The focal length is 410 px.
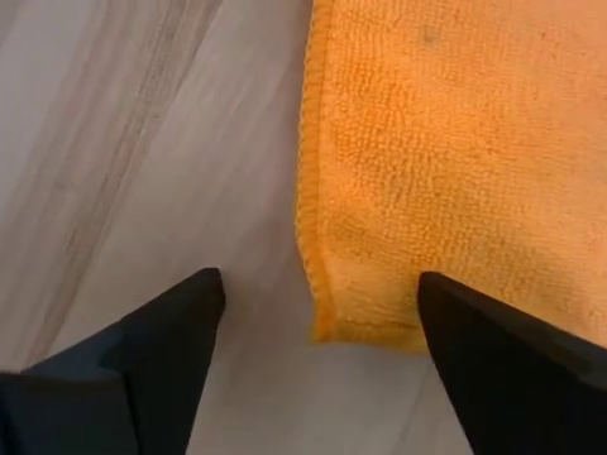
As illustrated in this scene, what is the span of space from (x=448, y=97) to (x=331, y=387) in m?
0.083

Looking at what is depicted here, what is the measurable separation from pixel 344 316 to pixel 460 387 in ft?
0.103

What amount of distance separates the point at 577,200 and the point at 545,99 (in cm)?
3.0

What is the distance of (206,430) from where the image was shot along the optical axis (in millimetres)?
102

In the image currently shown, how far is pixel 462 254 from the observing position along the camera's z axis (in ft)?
0.367

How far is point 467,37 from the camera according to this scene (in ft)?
0.378

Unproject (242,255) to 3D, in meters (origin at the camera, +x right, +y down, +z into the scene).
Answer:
(-0.016, 0.007, 0.104)

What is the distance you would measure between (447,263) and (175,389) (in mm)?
75

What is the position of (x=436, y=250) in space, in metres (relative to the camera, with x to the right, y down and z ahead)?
(0.035, 0.006, 0.111)

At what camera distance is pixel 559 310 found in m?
0.115

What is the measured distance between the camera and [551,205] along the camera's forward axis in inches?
4.57

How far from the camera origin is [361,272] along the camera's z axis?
0.108m

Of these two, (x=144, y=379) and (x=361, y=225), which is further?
(x=361, y=225)

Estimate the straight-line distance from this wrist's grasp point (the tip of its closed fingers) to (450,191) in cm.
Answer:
4.4

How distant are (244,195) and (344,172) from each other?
27mm

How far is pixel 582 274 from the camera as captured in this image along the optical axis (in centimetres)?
11.6

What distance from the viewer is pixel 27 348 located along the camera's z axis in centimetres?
9.7

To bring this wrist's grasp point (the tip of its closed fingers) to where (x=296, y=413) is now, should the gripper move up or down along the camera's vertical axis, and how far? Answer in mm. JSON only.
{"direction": "down", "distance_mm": 29}

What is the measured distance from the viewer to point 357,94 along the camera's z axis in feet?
0.360

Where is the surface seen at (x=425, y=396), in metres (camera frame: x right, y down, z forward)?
(0.032, 0.044, 0.109)

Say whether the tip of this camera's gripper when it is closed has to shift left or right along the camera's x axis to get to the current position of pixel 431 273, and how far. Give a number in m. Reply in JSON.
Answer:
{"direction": "right", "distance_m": 0.028}

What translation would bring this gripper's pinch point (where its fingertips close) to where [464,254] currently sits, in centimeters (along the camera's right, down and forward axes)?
(3.8, -1.2, 0.3)

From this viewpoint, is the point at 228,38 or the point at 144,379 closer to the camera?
the point at 144,379

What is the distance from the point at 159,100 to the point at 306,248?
53 millimetres
